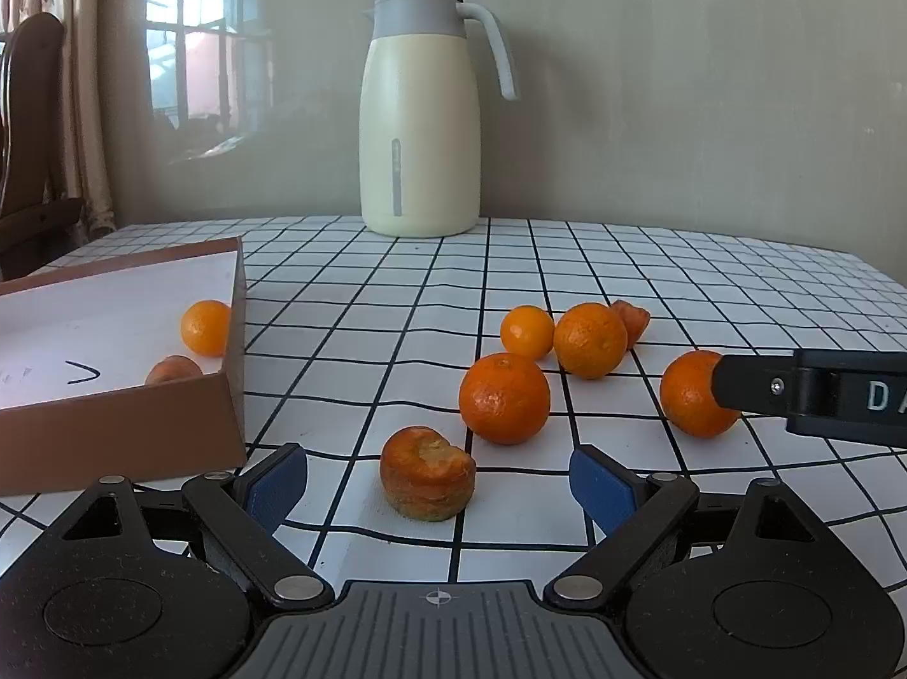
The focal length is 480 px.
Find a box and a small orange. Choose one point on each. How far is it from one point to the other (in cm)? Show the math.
Box: pixel (41, 363), depth ≈ 24.7 cm
Small orange: pixel (504, 400), depth ≈ 18.8 cm
Gap across the image ≈ 30.5 cm
Depth gap = 24.7 − 18.8 = 5.9 cm
Distance = √(gap across the image² + depth gap²) = √(30.5² + 5.9²) = 31.1 cm
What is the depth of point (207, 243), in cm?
32.9
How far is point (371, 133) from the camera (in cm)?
45.5
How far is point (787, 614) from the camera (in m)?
0.04
